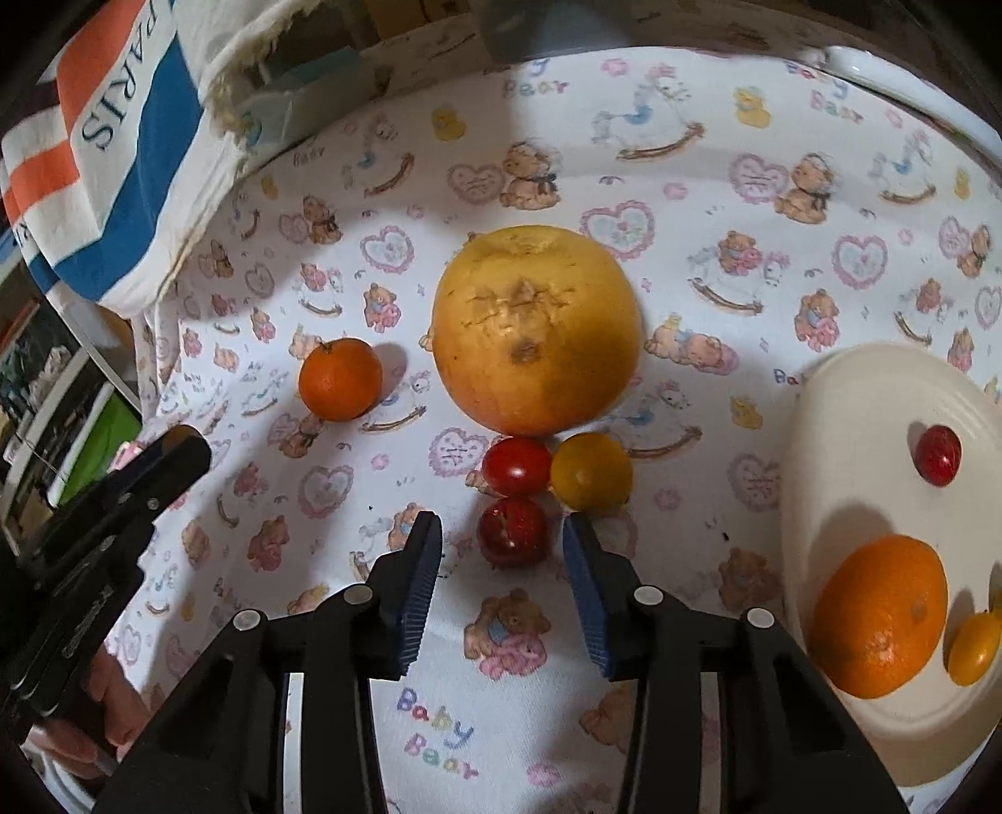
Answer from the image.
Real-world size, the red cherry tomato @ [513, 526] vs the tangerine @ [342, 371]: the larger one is the tangerine.
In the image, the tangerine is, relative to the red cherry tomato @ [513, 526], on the left.
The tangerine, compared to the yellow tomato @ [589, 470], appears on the left side in the image.
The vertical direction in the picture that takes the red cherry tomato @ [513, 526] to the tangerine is up.
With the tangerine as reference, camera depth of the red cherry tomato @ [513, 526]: closer.
